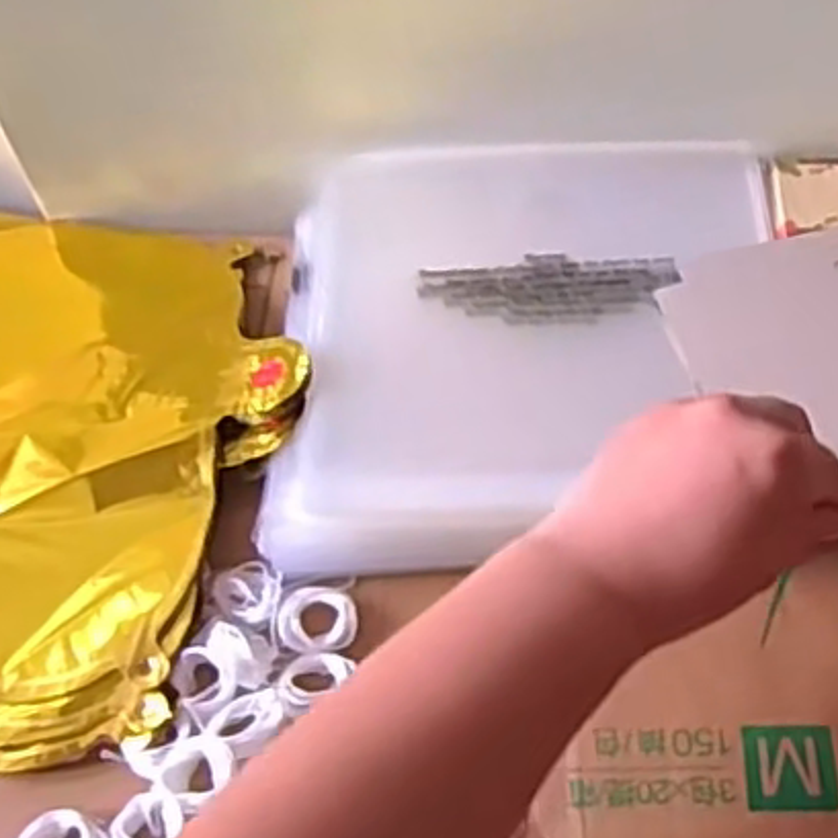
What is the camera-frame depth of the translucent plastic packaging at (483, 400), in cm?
52.7
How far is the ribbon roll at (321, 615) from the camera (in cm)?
46.9
